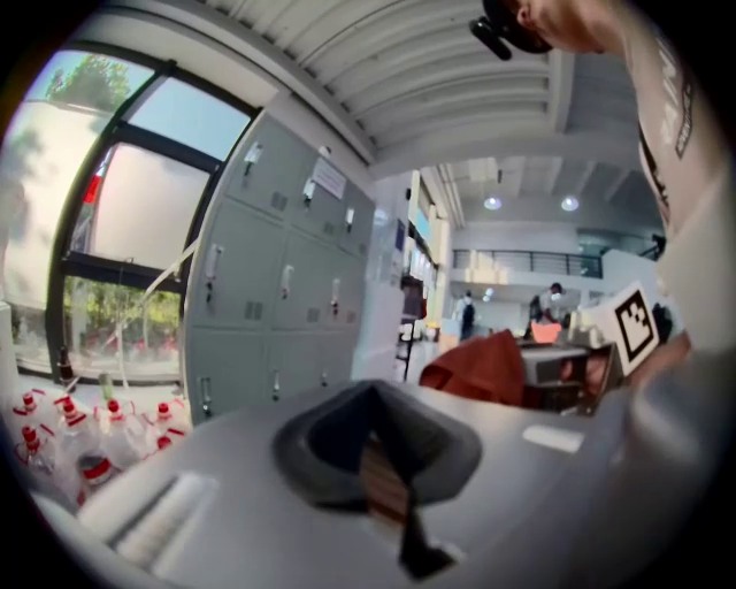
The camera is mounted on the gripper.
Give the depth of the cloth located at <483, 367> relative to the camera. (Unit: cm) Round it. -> 12 cm.
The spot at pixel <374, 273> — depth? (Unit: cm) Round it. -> 140 cm.
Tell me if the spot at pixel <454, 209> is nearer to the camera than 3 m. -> No.
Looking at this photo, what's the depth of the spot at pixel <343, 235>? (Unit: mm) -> 952 mm.
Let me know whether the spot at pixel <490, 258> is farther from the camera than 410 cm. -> Yes.
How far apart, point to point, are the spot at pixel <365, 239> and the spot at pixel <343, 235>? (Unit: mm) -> 212 mm.
